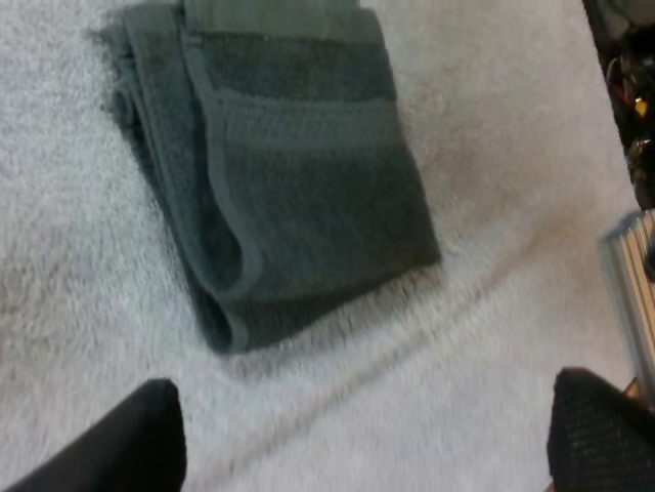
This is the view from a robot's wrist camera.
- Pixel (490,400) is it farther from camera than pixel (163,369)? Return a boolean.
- True
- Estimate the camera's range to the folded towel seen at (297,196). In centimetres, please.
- Approximately 28.5 cm.
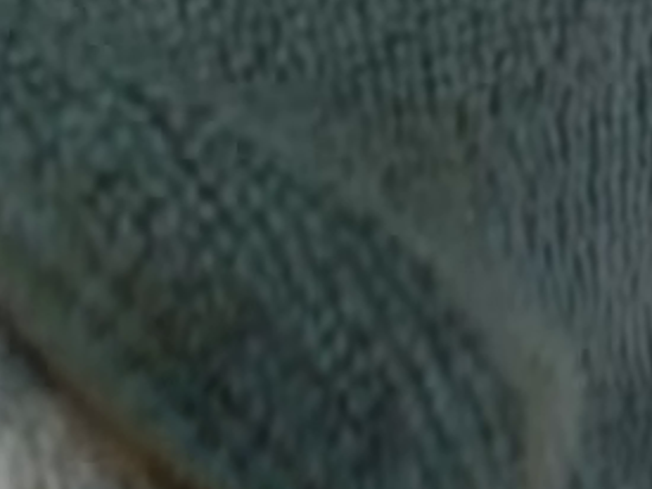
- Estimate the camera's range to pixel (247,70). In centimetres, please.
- Approximately 11.8 cm.
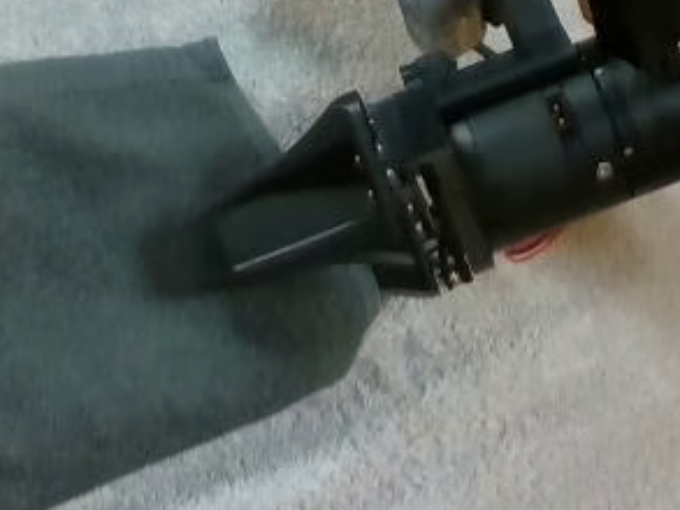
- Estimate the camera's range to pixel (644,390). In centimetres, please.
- Approximately 59.1 cm.
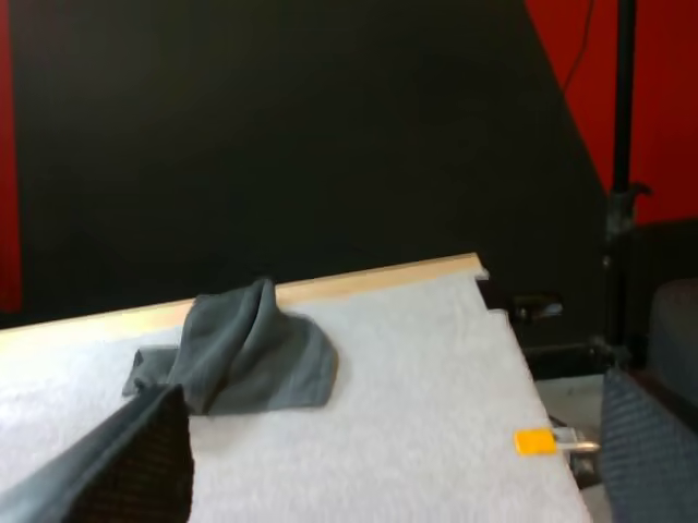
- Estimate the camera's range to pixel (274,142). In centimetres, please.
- Approximately 132.1 cm.
